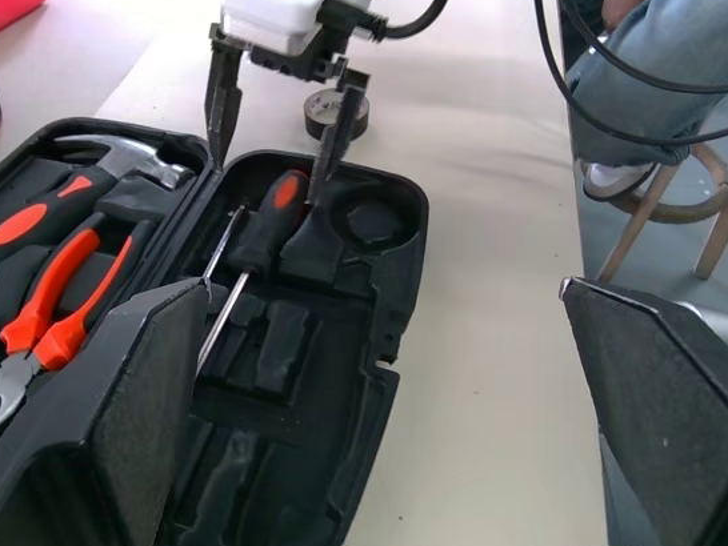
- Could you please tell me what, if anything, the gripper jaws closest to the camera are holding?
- The jaws closest to the camera are open and not holding anything.
- Point (107,119) is how far from the camera? Reply in plain English.
- 378 mm or so.
- How far from the camera would you say point (436,249) is? Reply in plain English.
- About 327 mm from the camera.
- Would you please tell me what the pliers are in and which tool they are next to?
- The pliers are in the black tool case, next to the hammer.
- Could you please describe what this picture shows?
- An open black tool case holding a hammer, pliers and a screwdriver sits on a pale table, with open gripper jaws in the foreground, another gripper above the case, and a person's leg and a wooden stool off to the right.
